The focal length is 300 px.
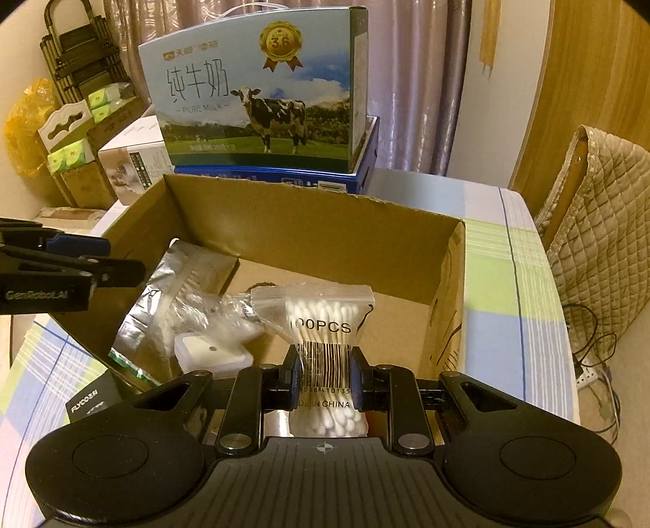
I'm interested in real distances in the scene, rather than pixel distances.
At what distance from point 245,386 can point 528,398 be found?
12.33 inches

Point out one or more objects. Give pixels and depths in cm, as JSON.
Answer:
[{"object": "worktop", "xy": [499, 284], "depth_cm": 35.2}, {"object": "open cardboard box", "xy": [308, 227], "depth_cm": 30.5}]

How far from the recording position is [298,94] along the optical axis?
283mm

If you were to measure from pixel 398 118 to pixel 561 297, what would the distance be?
1.015 metres

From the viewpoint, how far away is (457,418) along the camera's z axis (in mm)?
68

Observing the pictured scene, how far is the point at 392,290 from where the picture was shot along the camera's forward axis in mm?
337

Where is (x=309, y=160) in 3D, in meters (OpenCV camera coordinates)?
(-0.017, -0.147, 0.349)

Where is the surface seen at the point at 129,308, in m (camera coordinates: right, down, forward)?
(-0.229, 0.032, 0.306)

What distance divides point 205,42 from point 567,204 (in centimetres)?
60.5

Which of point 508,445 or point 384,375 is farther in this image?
point 384,375

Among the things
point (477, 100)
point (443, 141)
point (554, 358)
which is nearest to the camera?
point (554, 358)

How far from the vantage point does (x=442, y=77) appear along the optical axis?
0.958 metres

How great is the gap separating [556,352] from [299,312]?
33.3cm

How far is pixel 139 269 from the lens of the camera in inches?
6.56

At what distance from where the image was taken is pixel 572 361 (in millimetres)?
272

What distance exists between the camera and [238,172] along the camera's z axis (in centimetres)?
38.1

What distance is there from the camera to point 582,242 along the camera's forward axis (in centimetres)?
41.6

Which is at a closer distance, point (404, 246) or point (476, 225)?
point (404, 246)
